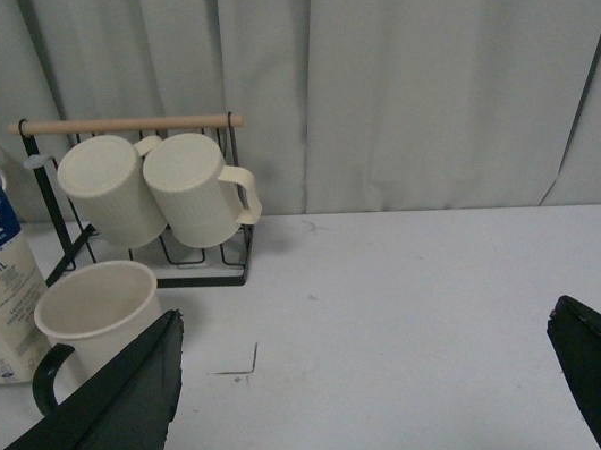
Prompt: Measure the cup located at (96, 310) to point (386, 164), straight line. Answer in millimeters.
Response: ~376 mm.

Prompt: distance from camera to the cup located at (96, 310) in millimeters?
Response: ~424 mm.

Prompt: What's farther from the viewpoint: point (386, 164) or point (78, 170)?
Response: Point (386, 164).

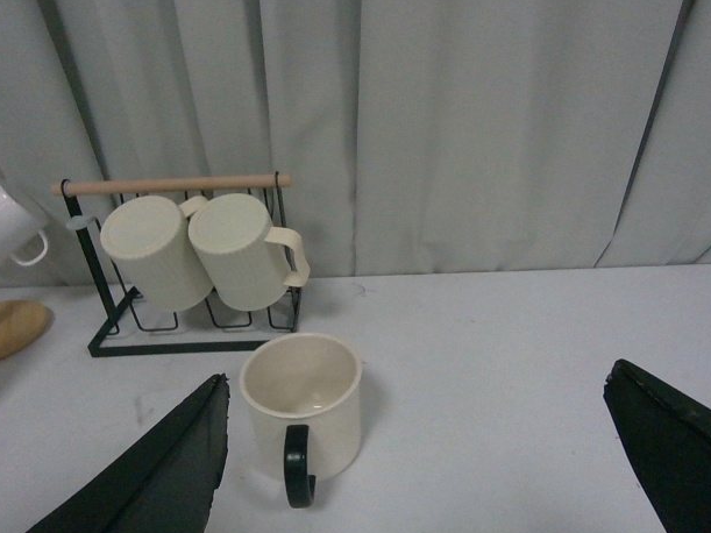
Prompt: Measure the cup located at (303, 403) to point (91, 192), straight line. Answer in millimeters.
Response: ~307 mm.

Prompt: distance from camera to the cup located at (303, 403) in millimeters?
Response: ~419 mm.

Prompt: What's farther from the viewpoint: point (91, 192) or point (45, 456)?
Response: Point (91, 192).

